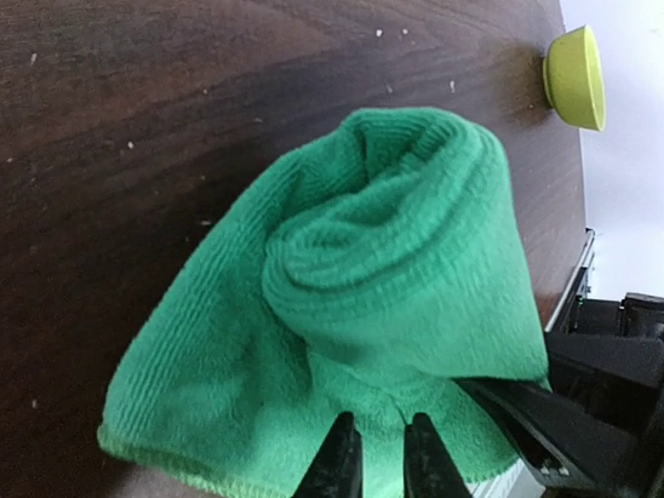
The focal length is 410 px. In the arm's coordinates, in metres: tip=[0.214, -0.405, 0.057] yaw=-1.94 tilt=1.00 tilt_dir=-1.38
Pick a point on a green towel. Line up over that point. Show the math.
Green towel: at (360, 280)
Spot straight below the gripper: (298, 398)
Offset right in the picture ≈ -0.010 m, after correcting for the viewing angle (in raw pixels, the point is right of the landing spot)
Offset up in the picture ≈ 0.040 m
Picture right, in the arm's axes = (cos(yaw), sin(yaw)) = (cos(-1.94), sin(-1.94)) = (-0.361, -0.933)
Picture up, in the arm's axes = (-sin(yaw), cos(yaw)) = (0.933, -0.361)
Move = offset right · picture right + offset up · picture up = -0.010 · (-0.361, -0.933) + 0.040 · (0.933, -0.361) = (0.041, -0.005) m
New position = tip + move = (0.214, -0.405) + (0.041, -0.005) = (0.255, -0.410) m
Length of the move = √(0.041² + (-0.005)²) = 0.041 m
Already lined up (within 0.02 m)? 0.041 ≥ 0.02, so no
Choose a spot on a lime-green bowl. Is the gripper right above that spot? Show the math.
Lime-green bowl: at (572, 74)
Spot straight below the gripper: (298, 398)
Offset right in the picture ≈ 0.293 m
Offset up in the picture ≈ 0.198 m
Picture right, in the arm's axes = (cos(yaw), sin(yaw)) = (cos(-1.94), sin(-1.94)) = (-0.361, -0.933)
Picture up, in the arm's axes = (-sin(yaw), cos(yaw)) = (0.933, -0.361)
Move = offset right · picture right + offset up · picture up = 0.293 · (-0.361, -0.933) + 0.198 · (0.933, -0.361) = (0.079, -0.345) m
New position = tip + move = (0.214, -0.405) + (0.079, -0.345) = (0.293, -0.750) m
Length of the move = √(0.079² + (-0.345)²) = 0.354 m
Lined up (within 0.02 m)? 0.354 ≥ 0.02, so no
